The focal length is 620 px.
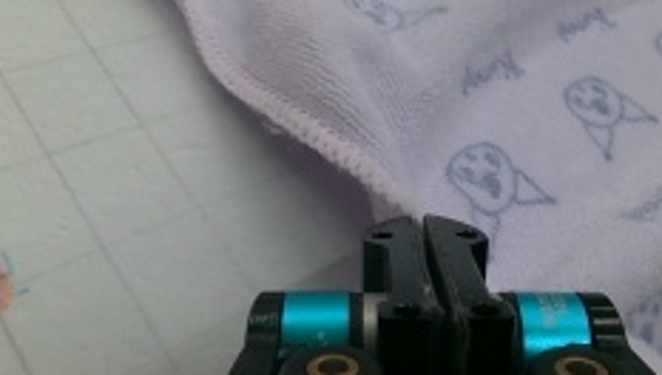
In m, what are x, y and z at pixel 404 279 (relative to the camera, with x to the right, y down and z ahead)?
(0.010, 0.012, 0.082)

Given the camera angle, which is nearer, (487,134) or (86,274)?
(86,274)

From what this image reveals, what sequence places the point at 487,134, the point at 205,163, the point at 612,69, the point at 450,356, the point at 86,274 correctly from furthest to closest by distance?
the point at 612,69 > the point at 487,134 > the point at 205,163 > the point at 86,274 > the point at 450,356

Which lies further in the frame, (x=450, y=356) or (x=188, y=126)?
(x=188, y=126)

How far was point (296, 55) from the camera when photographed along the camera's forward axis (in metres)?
0.132

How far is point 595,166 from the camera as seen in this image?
158 millimetres

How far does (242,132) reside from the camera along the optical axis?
0.135 meters

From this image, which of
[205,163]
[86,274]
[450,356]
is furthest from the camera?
[205,163]

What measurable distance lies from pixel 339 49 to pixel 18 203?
0.231 ft

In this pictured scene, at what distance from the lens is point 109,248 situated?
11.4cm

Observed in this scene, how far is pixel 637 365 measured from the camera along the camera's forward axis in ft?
0.243

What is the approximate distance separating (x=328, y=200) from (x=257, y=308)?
4.6cm

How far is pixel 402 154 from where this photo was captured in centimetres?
13.1

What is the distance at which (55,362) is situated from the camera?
9.9cm

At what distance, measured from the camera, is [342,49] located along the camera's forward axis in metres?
0.136

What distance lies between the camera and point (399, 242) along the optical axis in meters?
0.092

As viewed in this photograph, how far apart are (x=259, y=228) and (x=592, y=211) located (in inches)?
3.06

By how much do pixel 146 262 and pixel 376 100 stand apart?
0.059 meters

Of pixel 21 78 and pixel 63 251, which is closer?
pixel 63 251

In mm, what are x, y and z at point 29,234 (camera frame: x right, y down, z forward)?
(-54, 9, 112)

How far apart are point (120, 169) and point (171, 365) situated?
0.043 meters

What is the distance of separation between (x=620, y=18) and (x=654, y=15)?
17 millimetres

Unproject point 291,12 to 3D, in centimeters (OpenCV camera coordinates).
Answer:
(-0.9, -3.8, 14.0)
